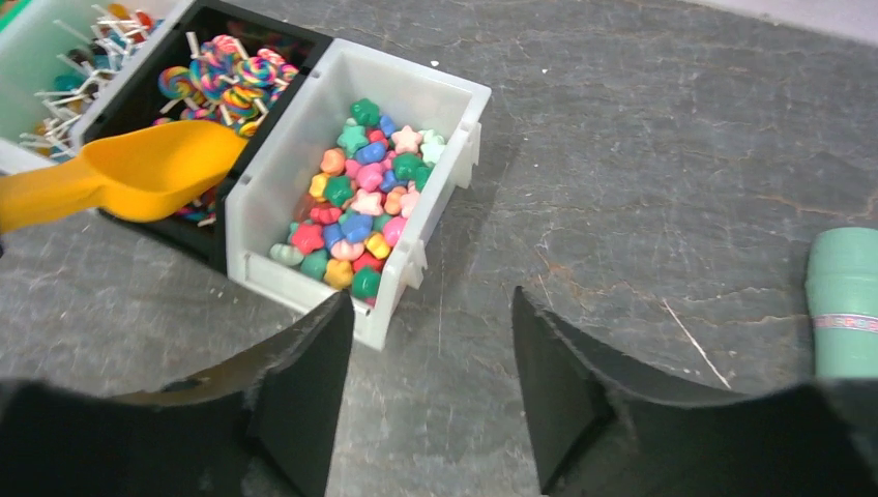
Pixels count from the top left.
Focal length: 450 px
How far is the candies seen at 357,198 from the end of the gripper fingers? Roughly is fine.
194 millimetres
By how much, and which way, is the green tube seen at 845,300 off to the side of the gripper? Roughly is fine.
Right: 257 millimetres
Where does the white bin seen at 404,78 sit laterally compared with the fingertips? Roughly is fine.
Left: 21 millimetres
My fingers vs the black bin seen at 186,244: how far apart, left to right? Roughly is fine.
Left: 175 millimetres
Report the distance the green tube seen at 845,300 lies ahead of the fingertips along the gripper's heading. Roughly is fine.
69 millimetres
